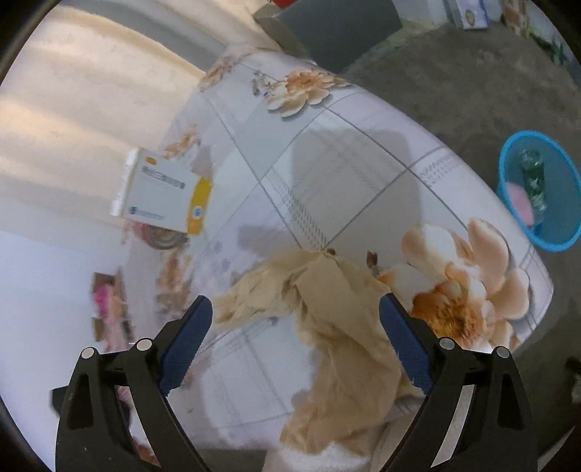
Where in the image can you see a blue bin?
[537, 225]

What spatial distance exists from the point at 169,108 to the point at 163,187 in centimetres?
80.3

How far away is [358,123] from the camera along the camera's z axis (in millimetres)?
154

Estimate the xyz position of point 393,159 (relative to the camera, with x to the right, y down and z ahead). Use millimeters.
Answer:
(66, -53, 133)

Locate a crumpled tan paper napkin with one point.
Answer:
[327,327]

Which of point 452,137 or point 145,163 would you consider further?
point 452,137

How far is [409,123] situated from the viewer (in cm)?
13.0

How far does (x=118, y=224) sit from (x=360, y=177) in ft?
4.73

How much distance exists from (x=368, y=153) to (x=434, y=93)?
641 millimetres

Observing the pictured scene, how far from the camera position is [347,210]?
0.15 meters

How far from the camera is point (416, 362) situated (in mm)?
67

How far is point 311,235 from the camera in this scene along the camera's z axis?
0.16 metres

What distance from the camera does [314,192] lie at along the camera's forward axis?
0.17 metres

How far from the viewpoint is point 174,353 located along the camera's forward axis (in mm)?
68

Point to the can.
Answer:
(160, 236)

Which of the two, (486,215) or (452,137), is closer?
(486,215)

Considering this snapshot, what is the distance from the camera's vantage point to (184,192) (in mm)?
238

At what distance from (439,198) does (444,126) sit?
0.56 m

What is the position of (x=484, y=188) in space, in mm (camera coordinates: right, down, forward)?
(114, -31, 96)

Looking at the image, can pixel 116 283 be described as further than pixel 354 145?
Yes

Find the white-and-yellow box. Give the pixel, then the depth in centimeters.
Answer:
(163, 192), 21.7 centimeters
